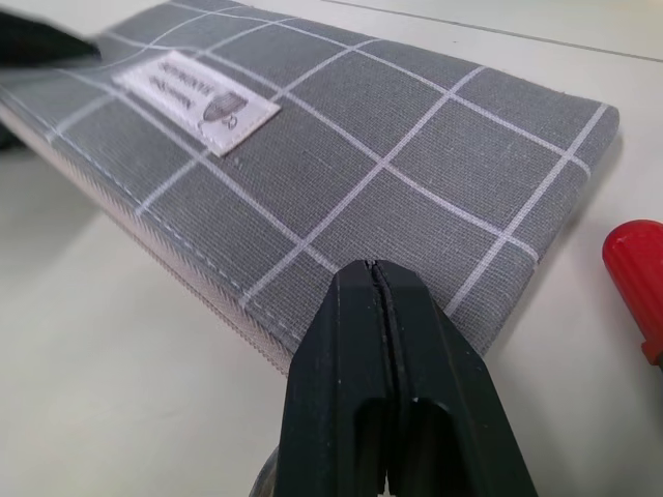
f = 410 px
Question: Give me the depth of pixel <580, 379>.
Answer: roughly 10.5 cm

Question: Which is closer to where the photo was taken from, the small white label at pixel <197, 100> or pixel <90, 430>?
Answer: pixel <90, 430>

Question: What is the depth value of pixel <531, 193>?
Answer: roughly 11.4 cm

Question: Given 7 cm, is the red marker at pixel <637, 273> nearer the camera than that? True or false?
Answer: false

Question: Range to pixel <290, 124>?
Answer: roughly 12.9 cm

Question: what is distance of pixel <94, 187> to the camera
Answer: roughly 12.0 cm

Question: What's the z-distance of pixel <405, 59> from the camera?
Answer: roughly 14.8 cm

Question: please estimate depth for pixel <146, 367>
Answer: roughly 12.1 cm

